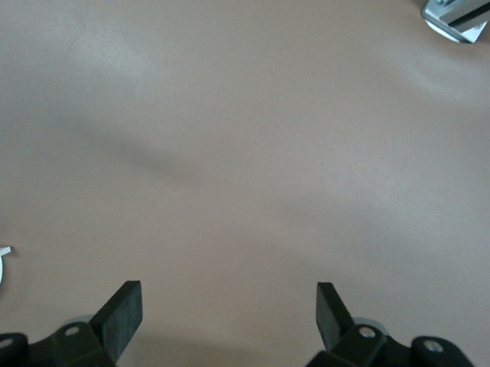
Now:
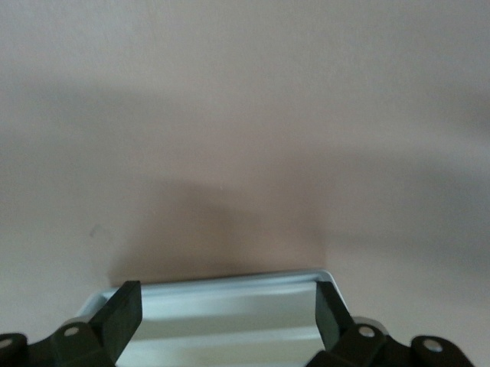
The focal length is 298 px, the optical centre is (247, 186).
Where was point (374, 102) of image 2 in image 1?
hidden
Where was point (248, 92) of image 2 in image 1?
[280, 319]
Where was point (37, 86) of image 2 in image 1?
[145, 285]
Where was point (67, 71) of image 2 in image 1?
[169, 282]
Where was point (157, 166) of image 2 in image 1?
[206, 349]
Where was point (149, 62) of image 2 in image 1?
[224, 289]
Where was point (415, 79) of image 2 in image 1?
hidden
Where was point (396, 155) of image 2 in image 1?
out of view
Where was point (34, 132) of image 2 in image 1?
hidden
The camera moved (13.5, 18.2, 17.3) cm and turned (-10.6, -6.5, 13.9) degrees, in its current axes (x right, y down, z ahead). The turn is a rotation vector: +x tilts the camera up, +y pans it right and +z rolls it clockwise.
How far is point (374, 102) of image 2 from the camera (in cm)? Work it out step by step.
Match in image 1: hidden, so can't triangulate
Estimated depth: about 28.5 cm
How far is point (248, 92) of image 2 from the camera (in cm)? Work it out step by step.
Match in image 1: (280, 319)
Lens distortion: small
Corrected for the turn = (280, 319) rotated by (10.6, 6.5, -13.9) degrees = (335, 245)
Shift in y = 245 - 92 = 153 px
Pixels from centre = 245 - 186 = 59 px
Depth = (focal length * move down - pixels from centre * move ahead) / shift = (298 * 18.2 - 59 * 17.3) / 153 = (5423.6 - 1020.7) / 153 = 4402.9 / 153 = 28.8 cm
